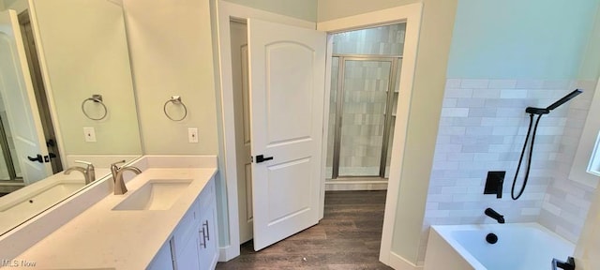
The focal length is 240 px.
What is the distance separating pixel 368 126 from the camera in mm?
3477

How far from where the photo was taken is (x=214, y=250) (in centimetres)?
182

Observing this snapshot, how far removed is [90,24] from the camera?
1.45m

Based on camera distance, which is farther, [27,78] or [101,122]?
[101,122]

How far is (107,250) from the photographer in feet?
3.13

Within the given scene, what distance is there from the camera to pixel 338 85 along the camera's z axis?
327 cm

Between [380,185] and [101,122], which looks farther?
[380,185]

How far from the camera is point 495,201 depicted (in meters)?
1.75

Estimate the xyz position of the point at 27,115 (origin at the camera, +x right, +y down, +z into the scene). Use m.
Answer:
(-1.19, -0.08, 1.05)

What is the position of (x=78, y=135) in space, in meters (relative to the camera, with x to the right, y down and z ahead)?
(-1.29, 0.00, 1.39)

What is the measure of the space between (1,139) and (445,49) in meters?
2.18

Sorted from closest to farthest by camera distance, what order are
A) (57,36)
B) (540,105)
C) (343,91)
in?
(57,36), (540,105), (343,91)

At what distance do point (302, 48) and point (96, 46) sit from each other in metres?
1.40

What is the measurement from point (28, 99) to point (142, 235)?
0.78 metres

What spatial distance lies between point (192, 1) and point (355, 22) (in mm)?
1189

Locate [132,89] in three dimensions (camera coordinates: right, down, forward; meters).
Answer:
(-1.19, -0.32, 1.70)

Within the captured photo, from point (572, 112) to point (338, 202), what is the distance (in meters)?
2.26

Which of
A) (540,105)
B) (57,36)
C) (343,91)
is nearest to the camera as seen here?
(57,36)

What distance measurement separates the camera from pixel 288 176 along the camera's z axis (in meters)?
2.19

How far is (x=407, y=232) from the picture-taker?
6.16 ft

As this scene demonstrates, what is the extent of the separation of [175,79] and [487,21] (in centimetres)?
204

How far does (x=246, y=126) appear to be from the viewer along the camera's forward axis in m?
2.02

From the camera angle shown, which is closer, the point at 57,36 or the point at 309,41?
the point at 57,36
